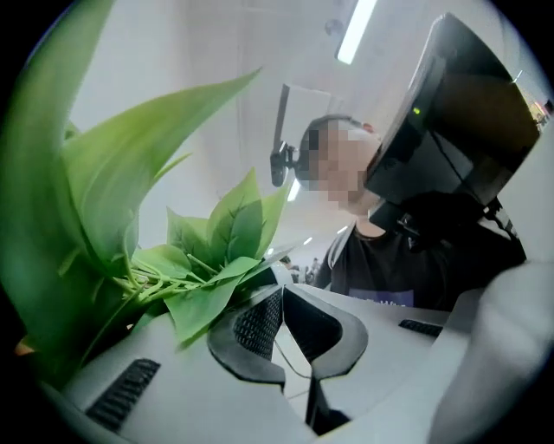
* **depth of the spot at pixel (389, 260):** 0.2m
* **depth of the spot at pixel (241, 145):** 1.7m
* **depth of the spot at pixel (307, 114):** 1.3m
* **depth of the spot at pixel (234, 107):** 1.2m
